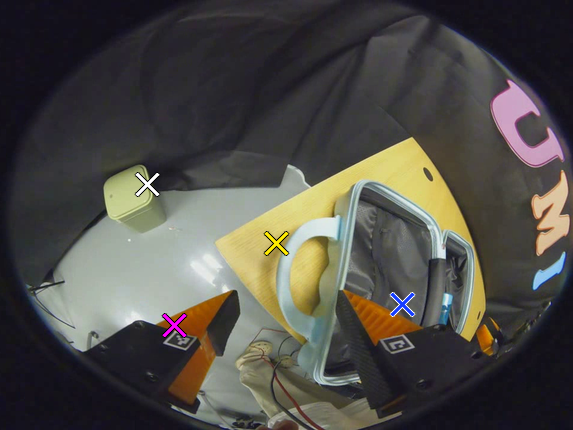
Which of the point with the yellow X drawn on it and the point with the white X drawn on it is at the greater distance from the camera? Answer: The point with the white X drawn on it
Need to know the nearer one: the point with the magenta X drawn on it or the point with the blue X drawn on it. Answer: The point with the magenta X drawn on it
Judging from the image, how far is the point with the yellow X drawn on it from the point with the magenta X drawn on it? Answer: 174 millimeters
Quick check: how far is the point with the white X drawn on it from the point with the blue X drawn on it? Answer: 757 millimeters
